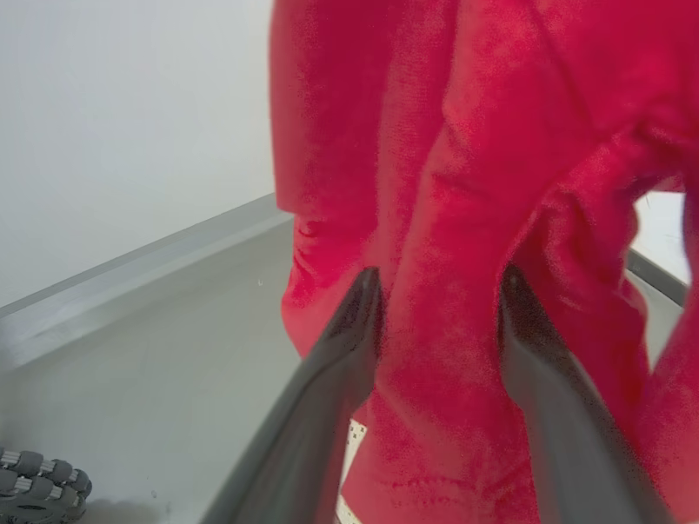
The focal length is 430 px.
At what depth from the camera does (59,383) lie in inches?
26.10

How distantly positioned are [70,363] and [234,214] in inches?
14.67

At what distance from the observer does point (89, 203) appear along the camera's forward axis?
0.720m

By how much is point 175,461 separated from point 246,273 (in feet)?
1.077

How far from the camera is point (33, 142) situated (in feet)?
2.060

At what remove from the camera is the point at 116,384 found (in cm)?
67.0

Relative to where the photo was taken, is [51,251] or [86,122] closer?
[86,122]

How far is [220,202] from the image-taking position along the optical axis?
849 millimetres

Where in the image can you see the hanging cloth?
[555,82]

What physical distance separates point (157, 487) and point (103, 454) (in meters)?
0.089

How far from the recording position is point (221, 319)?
0.743 meters

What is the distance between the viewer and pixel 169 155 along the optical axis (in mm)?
733

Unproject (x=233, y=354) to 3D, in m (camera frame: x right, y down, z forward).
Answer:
(-0.176, 0.144, 0.698)

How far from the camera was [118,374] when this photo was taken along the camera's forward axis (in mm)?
681

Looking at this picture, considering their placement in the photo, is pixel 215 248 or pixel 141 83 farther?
pixel 215 248

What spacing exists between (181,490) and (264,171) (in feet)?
1.790

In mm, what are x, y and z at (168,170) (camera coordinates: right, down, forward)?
(-290, -148, 747)

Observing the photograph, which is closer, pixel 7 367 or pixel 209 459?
pixel 209 459
